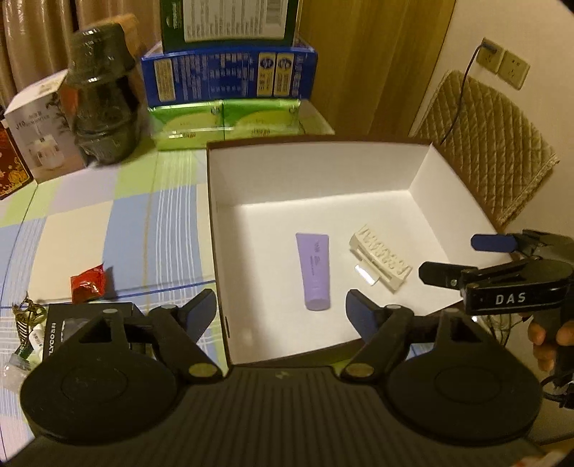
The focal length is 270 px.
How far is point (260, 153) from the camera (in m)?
0.320
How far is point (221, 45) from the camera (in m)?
0.326
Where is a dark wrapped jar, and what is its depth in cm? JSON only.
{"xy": [102, 96], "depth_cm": 32.1}
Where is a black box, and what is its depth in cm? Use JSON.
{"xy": [64, 330], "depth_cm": 20.6}
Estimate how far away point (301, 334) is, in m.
0.285
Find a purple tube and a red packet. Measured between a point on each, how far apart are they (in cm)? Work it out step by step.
Purple tube: pixel (313, 271), depth: about 31.0 cm
Red packet: pixel (88, 283), depth: about 26.1 cm
Difference in the image plane: about 27.5 cm
Depth difference = 31.0 - 26.1 = 4.9 cm
Total distance = sqrt(difference in the image plane^2 + depth difference^2) = sqrt(27.5^2 + 4.9^2) = 27.9 cm
